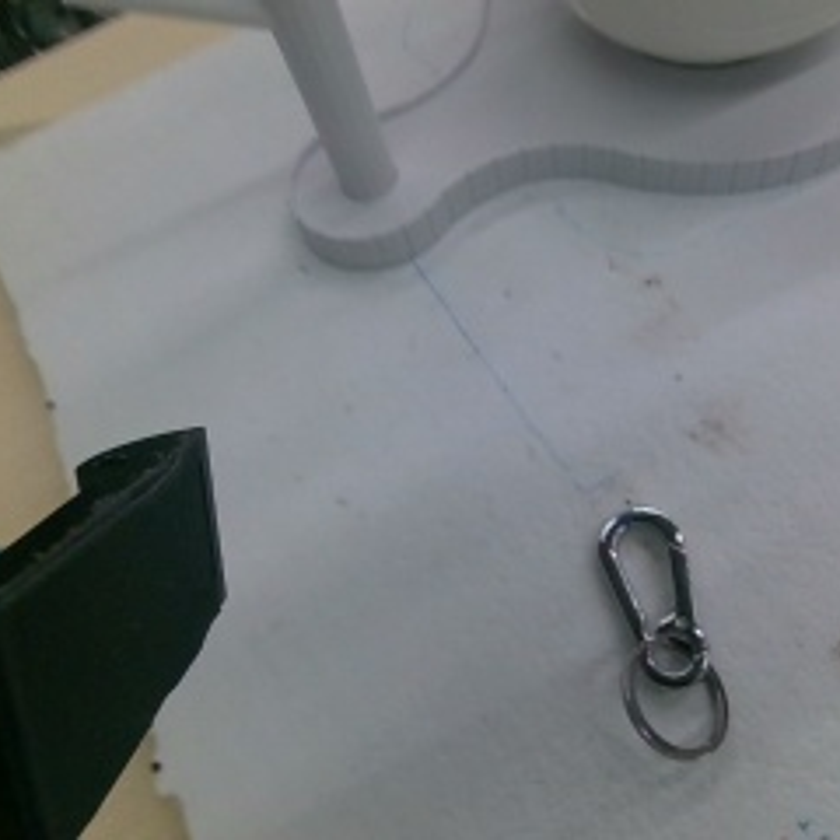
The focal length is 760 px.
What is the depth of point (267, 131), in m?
0.297
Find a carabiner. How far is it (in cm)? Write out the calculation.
Location: (673, 631)
Edge pixels: (621, 605), (686, 590)
Size in the image = √((686 - 621)² + (605 - 590)²) = 67 px
Physical size ≈ 1.8 cm
Depth = focal length × physical size / size in the image = 760 × 1.8 / 67 = 20.4 cm
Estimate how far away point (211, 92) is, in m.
0.311
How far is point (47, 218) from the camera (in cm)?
29.3
